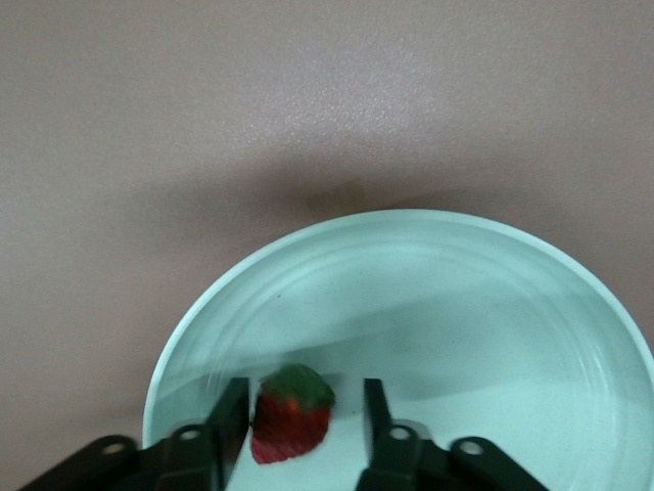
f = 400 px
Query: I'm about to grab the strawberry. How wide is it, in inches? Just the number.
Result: 1.1
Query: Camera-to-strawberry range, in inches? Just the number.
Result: 5.4
